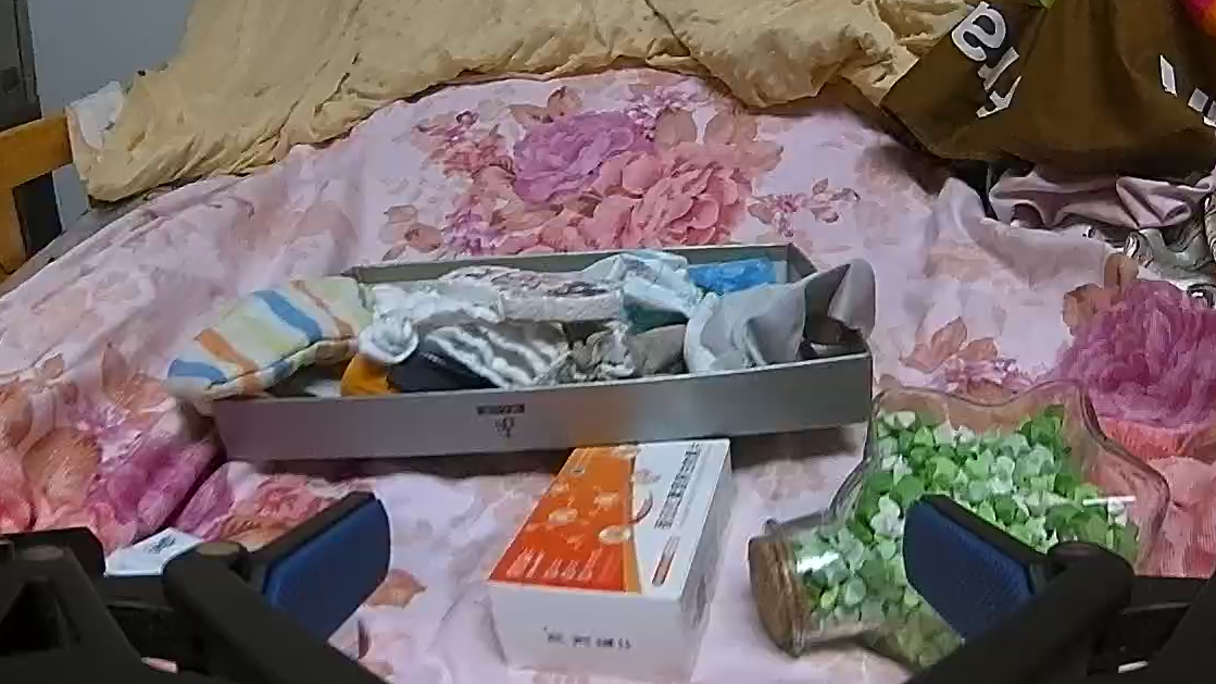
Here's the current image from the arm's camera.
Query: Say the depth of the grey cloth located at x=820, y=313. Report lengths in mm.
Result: 406
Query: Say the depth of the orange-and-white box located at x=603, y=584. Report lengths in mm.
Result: 287
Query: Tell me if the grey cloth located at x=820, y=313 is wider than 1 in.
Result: yes
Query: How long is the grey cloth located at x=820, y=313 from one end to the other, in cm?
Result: 10.6
